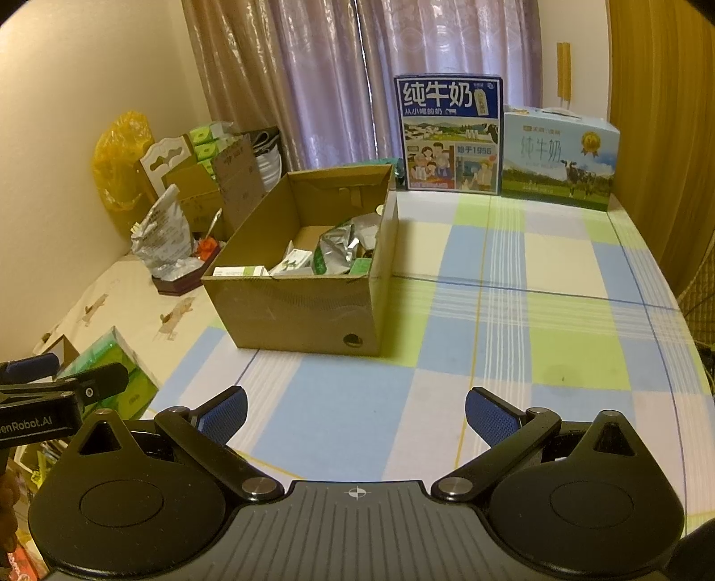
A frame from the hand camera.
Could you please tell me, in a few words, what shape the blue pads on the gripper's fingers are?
Roughly rectangular
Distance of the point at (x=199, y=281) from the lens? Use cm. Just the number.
107.1
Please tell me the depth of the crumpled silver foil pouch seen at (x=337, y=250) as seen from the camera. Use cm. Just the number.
50.8
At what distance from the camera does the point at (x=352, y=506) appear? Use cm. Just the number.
5.1
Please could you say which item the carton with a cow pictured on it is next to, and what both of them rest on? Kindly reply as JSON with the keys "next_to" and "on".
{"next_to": "dark blue box with large white Chinese characters", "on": "table with a checked cloth"}
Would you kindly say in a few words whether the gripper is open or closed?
It is open
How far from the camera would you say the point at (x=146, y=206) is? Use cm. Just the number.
128.6
